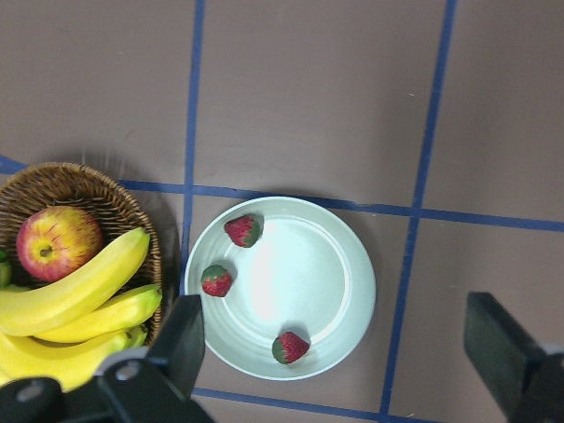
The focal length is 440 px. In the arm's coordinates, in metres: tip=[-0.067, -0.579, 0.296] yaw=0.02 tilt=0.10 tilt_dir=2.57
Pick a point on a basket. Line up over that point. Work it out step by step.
Basket: pixel (47, 184)
Spot straight below the gripper: (342, 192)
Offset right in the picture ~ -0.306 m
Offset up in the picture ~ 0.011 m
Picture right, in the arm's axes = (cos(yaw), sin(yaw)) = (cos(0.02), sin(0.02)) = (1.000, 0.020)
Picture up, in the arm's axes = (-sin(yaw), cos(yaw)) = (-0.020, 1.000)
Move = offset right * picture right + offset up * picture up = -0.306 * (1.000, 0.020) + 0.011 * (-0.020, 1.000) = (-0.306, 0.005) m
New position = tip + move = (-0.067, -0.579) + (-0.306, 0.005) = (-0.373, -0.574) m
Length of the move = sqrt((-0.306)**2 + 0.005**2) = 0.306 m
Lined up before the move (within 0.02 m)? 0.306 >= 0.02, so no
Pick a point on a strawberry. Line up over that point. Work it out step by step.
Strawberry: pixel (289, 347)
Spot straight below the gripper: (342, 192)
Offset right in the picture ~ -0.054 m
Offset up in the picture ~ -0.160 m
Picture right, in the arm's axes = (cos(yaw), sin(yaw)) = (cos(0.02), sin(0.02)) = (1.000, 0.020)
Picture up, in the arm's axes = (-sin(yaw), cos(yaw)) = (-0.020, 1.000)
Move = offset right * picture right + offset up * picture up = -0.054 * (1.000, 0.020) + (-0.160) * (-0.020, 1.000) = (-0.051, -0.161) m
New position = tip + move = (-0.067, -0.579) + (-0.051, -0.161) = (-0.118, -0.740) m
Length of the move = sqrt((-0.051)**2 + (-0.161)**2) = 0.169 m
Lined up before the move (within 0.02 m)? 0.169 >= 0.02, so no
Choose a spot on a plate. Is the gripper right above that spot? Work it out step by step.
Plate: pixel (304, 282)
Spot straight below the gripper: (342, 192)
Offset right in the picture ~ -0.040 m
Offset up in the picture ~ -0.095 m
Picture right, in the arm's axes = (cos(yaw), sin(yaw)) = (cos(0.02), sin(0.02)) = (1.000, 0.020)
Picture up, in the arm's axes = (-sin(yaw), cos(yaw)) = (-0.020, 1.000)
Move = offset right * picture right + offset up * picture up = -0.040 * (1.000, 0.020) + (-0.095) * (-0.020, 1.000) = (-0.038, -0.096) m
New position = tip + move = (-0.067, -0.579) + (-0.038, -0.096) = (-0.105, -0.675) m
Length of the move = sqrt((-0.038)**2 + (-0.096)**2) = 0.103 m
Lined up (within 0.02 m)? 0.103 >= 0.02, so no
